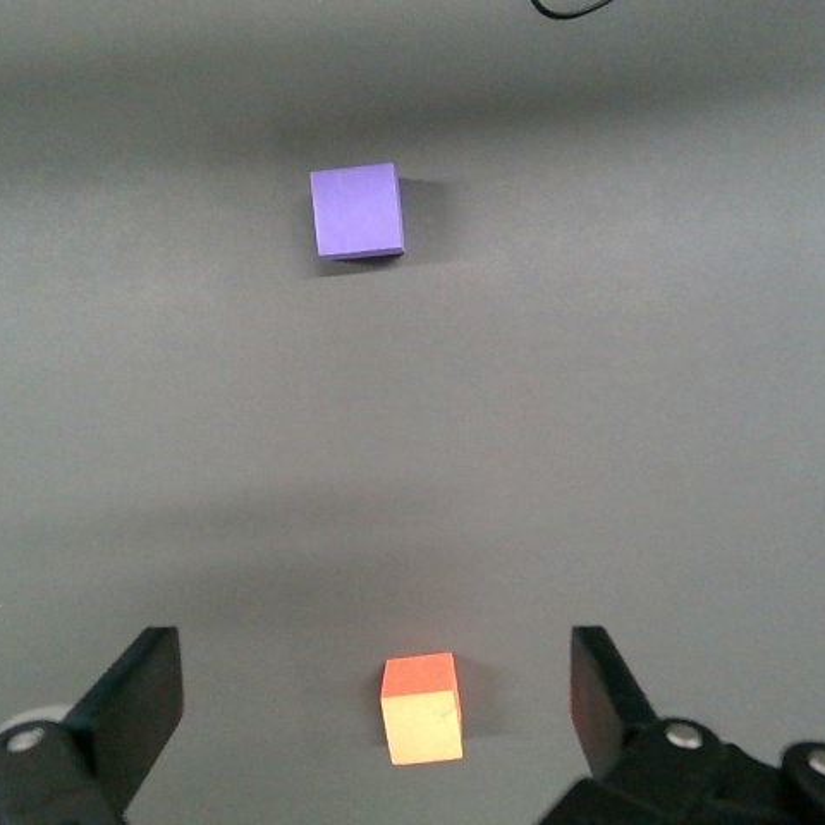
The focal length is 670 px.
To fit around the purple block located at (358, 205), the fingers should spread 0.06 metres.
